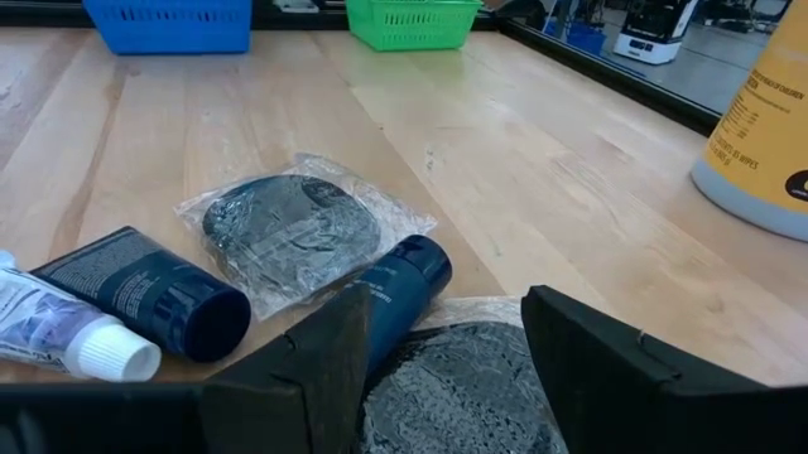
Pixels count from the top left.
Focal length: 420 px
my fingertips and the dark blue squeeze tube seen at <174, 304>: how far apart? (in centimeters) 9.6 centimeters
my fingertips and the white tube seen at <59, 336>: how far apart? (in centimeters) 12.6 centimeters
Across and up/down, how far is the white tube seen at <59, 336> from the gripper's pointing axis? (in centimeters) 12.3 centimeters to the left, then 2.3 centimeters down
